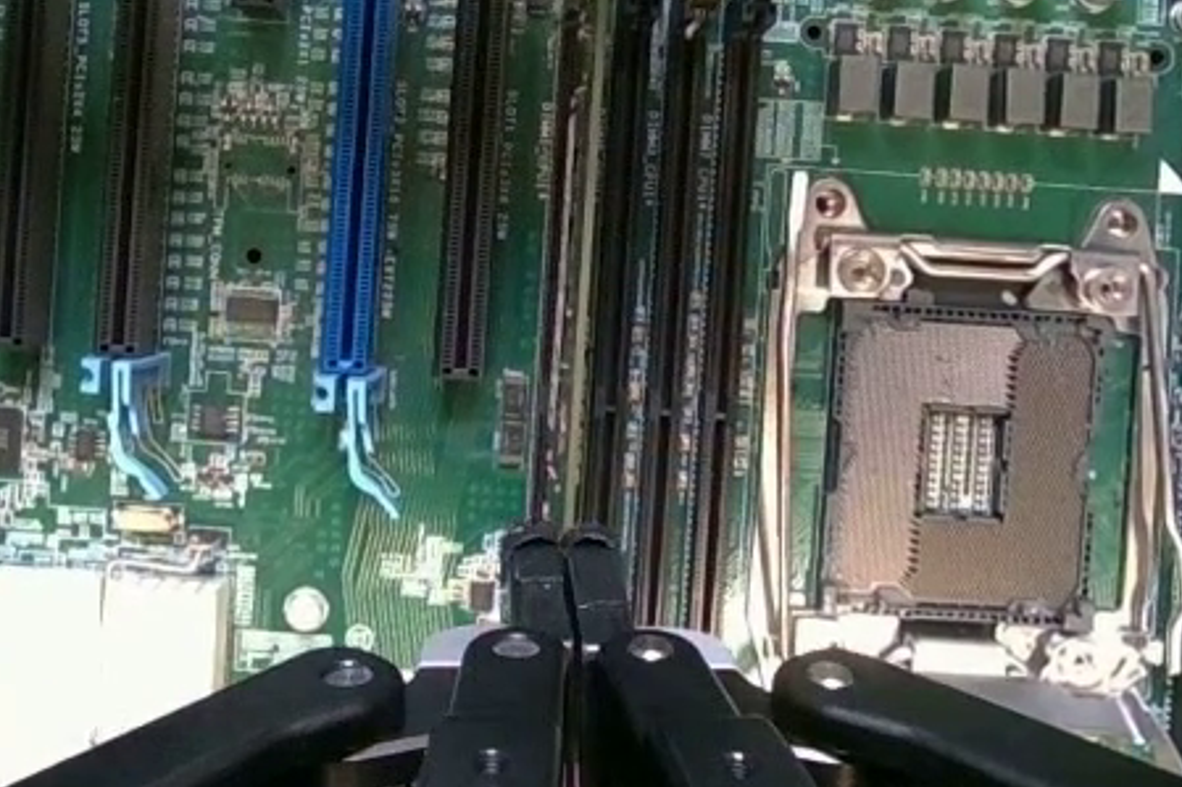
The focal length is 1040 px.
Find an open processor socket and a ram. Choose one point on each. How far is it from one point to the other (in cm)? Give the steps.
Open processor socket: at (967, 451), depth ≈ 19.4 cm
Ram: at (575, 238), depth ≈ 19.3 cm
Difference in the image plane ≈ 8.4 cm
Depth difference = 19.4 − 19.3 = 0.1 cm
Distance = √(difference in the image plane² + depth difference²) = √(8.4² + 0.1²) = 8.4 cm
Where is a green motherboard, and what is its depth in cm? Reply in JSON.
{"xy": [269, 135], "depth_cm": 19.5}
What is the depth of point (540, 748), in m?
0.089
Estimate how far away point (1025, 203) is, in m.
0.196
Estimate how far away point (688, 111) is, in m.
0.192
